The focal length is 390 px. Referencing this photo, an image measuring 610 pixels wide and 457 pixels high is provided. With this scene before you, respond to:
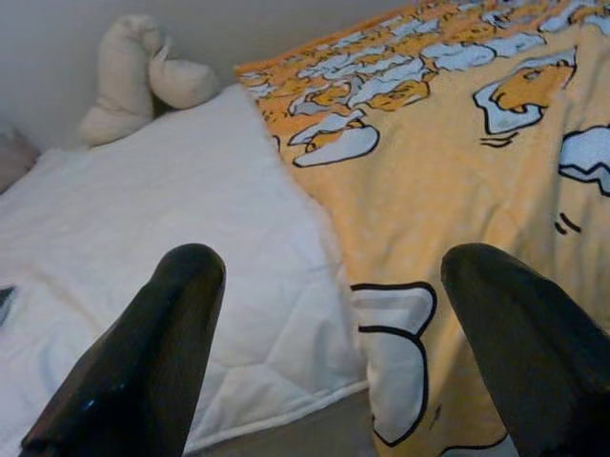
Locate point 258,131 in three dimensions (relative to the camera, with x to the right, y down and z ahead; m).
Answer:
(-0.108, -0.204, 0.815)

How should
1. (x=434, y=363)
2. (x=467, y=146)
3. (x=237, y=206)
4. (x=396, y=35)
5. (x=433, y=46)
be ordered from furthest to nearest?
(x=396, y=35)
(x=433, y=46)
(x=237, y=206)
(x=467, y=146)
(x=434, y=363)

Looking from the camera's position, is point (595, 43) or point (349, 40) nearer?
point (595, 43)

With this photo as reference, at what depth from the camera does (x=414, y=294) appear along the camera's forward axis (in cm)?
36.2

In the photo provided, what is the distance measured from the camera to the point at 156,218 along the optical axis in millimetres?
626

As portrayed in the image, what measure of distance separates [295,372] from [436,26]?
1.038 m

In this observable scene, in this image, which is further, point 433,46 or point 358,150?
point 433,46

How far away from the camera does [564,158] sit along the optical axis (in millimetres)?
409

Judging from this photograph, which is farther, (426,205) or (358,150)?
(358,150)

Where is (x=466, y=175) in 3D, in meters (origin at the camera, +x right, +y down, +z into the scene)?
(0.173, -0.059, 0.426)

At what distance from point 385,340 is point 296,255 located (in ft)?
0.442

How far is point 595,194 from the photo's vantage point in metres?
0.376

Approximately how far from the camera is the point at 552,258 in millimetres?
355

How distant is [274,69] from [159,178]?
0.648 m

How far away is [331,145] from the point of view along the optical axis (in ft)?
1.931

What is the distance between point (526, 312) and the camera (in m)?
0.071

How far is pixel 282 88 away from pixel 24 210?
27.34 inches

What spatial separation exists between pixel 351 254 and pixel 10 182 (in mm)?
1187

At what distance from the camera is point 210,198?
621mm

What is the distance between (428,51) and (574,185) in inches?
23.62

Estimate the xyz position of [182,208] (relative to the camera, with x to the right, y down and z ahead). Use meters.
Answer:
(-0.206, -0.033, 0.625)

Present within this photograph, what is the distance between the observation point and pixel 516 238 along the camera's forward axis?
14.06 inches

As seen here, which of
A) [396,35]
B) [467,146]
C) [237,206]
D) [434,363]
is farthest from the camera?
[396,35]
